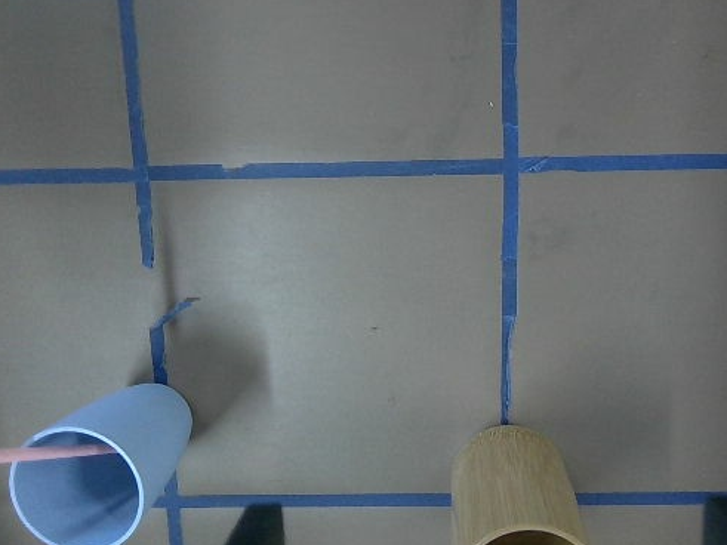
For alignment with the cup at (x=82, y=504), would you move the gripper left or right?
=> Left.
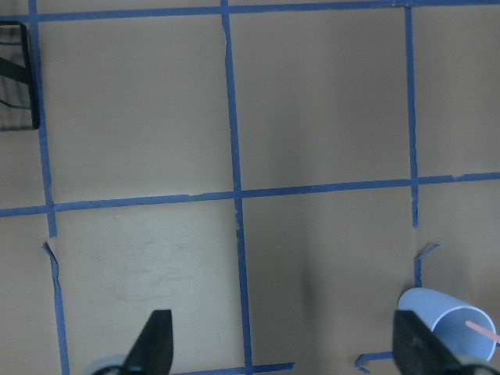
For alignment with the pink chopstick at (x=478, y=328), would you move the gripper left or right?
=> Right.
